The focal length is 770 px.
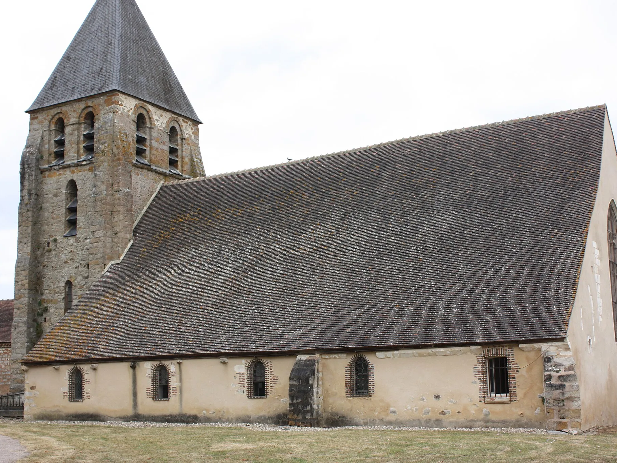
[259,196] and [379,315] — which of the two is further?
[259,196]

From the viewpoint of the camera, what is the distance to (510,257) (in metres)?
19.0

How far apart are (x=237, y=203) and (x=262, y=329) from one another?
7.07m

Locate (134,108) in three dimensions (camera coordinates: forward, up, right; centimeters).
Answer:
(2987, 477, -671)

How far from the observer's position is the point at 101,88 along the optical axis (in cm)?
2938

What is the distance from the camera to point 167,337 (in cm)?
2229

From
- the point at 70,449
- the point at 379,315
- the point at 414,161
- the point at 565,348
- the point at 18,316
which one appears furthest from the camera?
the point at 18,316

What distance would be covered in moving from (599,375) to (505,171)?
6.30 m

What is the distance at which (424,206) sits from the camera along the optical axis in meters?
22.2

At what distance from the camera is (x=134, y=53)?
3083 cm

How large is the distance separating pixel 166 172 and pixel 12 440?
53.4 ft

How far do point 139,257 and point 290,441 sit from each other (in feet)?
44.7

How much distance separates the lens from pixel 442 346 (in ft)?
58.8

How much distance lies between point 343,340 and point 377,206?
5371mm

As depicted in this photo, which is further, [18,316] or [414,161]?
[18,316]

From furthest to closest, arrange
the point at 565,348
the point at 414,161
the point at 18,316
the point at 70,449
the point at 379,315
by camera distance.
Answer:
the point at 18,316
the point at 414,161
the point at 379,315
the point at 565,348
the point at 70,449

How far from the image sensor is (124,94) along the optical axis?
29419 millimetres

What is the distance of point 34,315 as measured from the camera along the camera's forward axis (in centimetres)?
2850

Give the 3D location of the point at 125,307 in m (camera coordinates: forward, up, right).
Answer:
(24.55, -2.42, -5.80)

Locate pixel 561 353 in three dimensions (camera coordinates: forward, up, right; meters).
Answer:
(16.40, -2.61, 5.41)

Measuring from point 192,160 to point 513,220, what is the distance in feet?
52.9

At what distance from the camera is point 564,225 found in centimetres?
1897

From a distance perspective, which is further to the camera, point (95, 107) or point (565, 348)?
point (95, 107)
